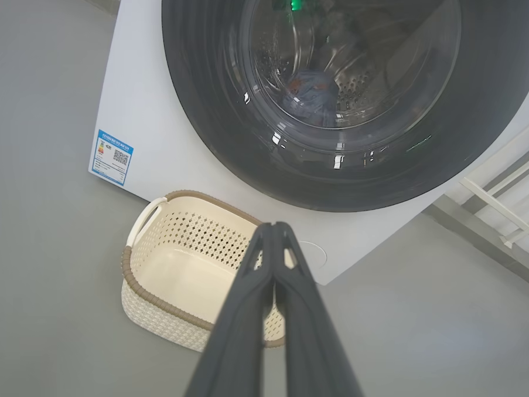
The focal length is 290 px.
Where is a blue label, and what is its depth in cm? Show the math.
Pixel: (111, 156)
Edge pixels: (94, 153), (129, 163)
Span in pixels = √((129 − 94)² + (163 − 153)²) = 36 px
Real span ≈ 7.1 cm
Distance = focal length × real span ÷ span in pixels = 290 × 7.1 ÷ 36 = 57.2 cm
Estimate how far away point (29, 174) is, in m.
0.52
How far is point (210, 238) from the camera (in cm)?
56.9
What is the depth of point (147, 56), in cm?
41.7
